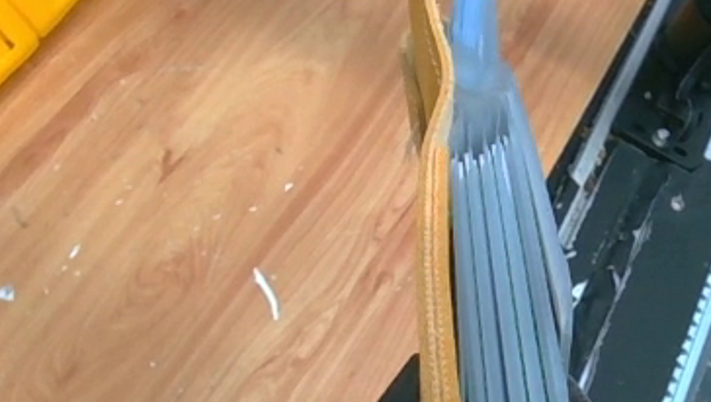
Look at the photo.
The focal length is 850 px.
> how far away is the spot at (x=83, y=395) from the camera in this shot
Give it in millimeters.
About 463 mm from the camera.
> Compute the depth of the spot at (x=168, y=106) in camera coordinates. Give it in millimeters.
That's 551 mm.
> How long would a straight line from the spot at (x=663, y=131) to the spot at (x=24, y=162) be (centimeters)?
approx 41.3 cm
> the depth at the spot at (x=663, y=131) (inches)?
It's roughly 23.2 in from the lens.
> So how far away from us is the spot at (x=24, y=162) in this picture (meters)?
The camera is 0.521 m from the spot at (x=24, y=162).
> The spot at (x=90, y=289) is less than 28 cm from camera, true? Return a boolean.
False
